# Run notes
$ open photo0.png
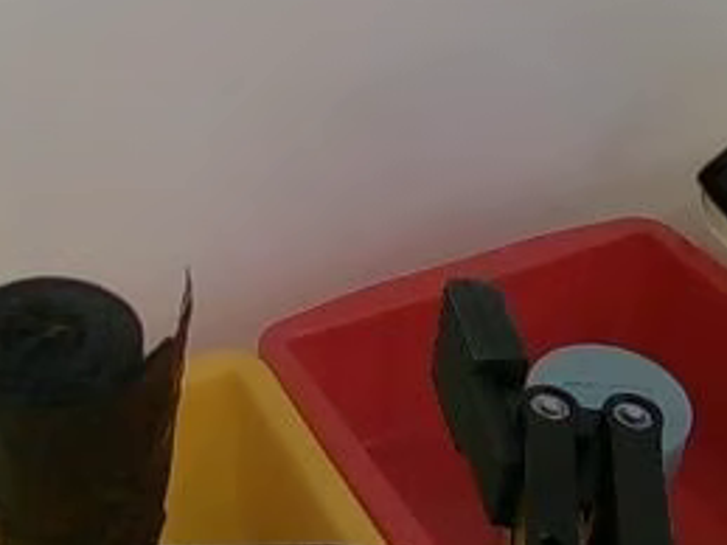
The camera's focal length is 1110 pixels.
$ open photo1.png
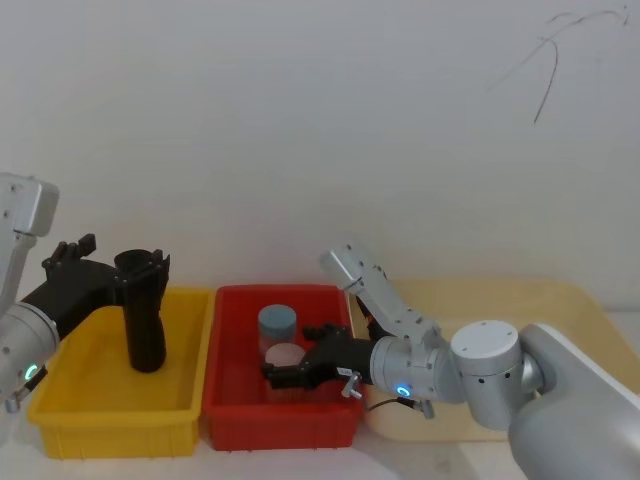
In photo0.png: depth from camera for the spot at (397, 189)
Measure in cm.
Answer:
45.1
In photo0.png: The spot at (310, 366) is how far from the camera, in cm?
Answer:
42.9
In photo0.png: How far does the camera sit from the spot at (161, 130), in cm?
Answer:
37.8
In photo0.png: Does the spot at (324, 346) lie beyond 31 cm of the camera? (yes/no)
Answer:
Yes.
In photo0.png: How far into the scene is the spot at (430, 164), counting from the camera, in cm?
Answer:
45.3
